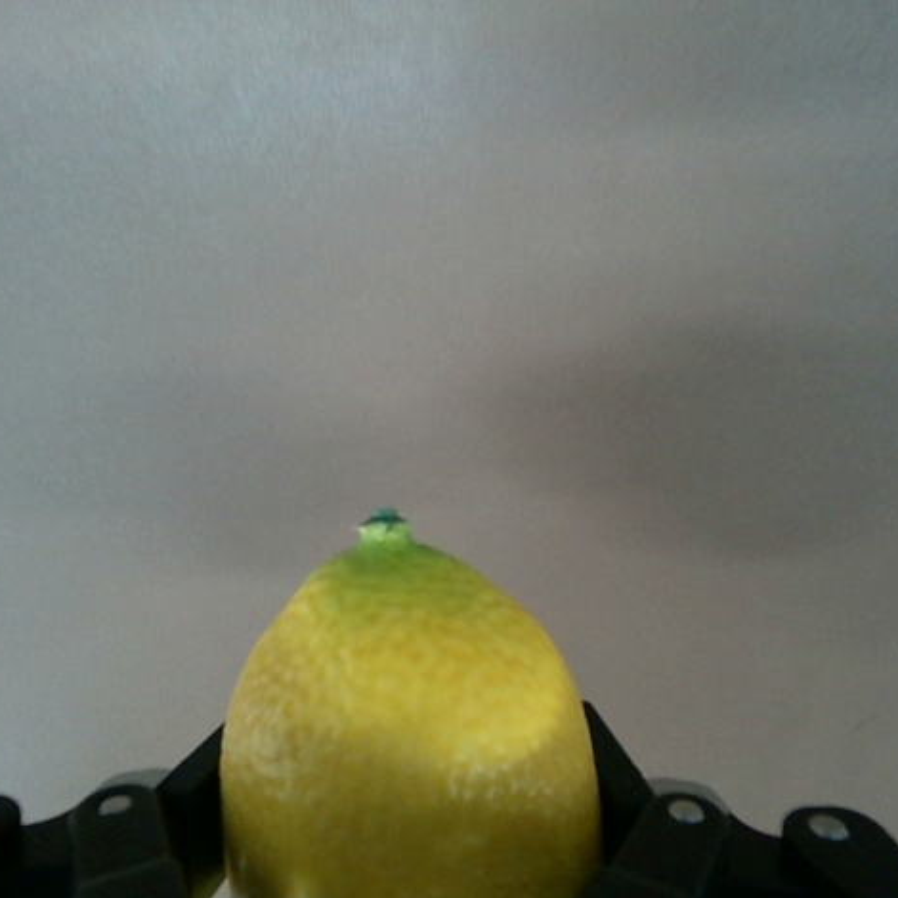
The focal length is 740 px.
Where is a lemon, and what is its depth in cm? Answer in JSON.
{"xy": [409, 763], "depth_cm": 10.0}
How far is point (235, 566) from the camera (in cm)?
30.1
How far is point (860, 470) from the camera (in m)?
0.25
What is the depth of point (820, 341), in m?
0.23
